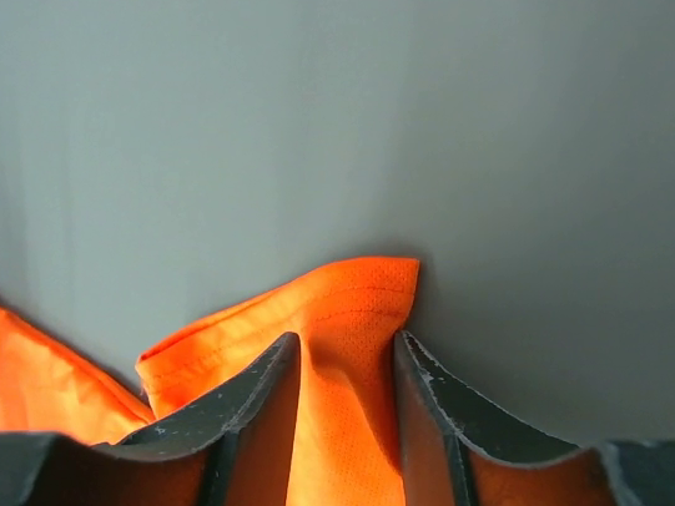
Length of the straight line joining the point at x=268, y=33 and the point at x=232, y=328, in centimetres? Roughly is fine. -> 11 centimetres
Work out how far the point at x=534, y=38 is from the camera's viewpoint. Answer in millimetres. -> 115 millimetres
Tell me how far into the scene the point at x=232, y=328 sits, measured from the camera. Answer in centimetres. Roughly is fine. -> 19 centimetres
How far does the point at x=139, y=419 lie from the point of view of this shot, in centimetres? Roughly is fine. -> 25 centimetres
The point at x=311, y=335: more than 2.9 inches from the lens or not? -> yes
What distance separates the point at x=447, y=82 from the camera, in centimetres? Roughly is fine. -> 13 centimetres
